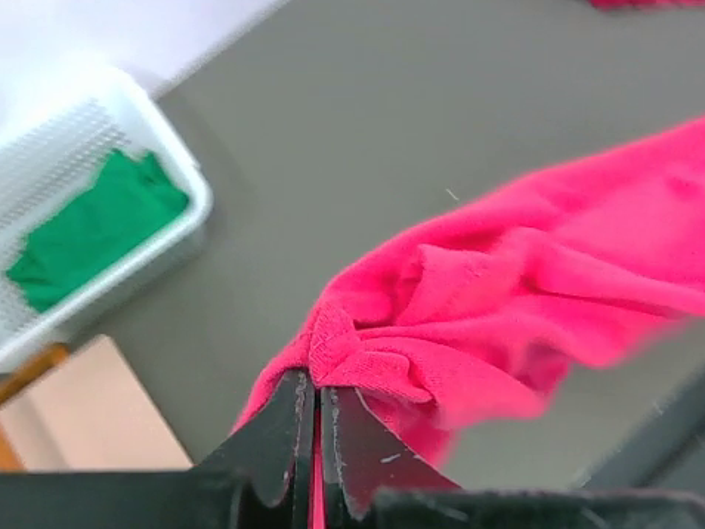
How far off is the surface at (x=631, y=9) from whoever took this picture in cm?
74.1
How long would a straight line from the surface at (x=631, y=9) to the surface at (x=494, y=105) be in cm?
21.2
Report the point-to-point distance between the surface at (x=52, y=248) and the surface at (x=98, y=76). [cm]
21.6
How far does the camera sit from the surface at (x=52, y=248) in cm?
68.5
What's the camera's distance to the surface at (x=399, y=101) in cm?
73.5
how far between the surface at (x=399, y=101) and the surface at (x=218, y=367)
[cm]
39.3
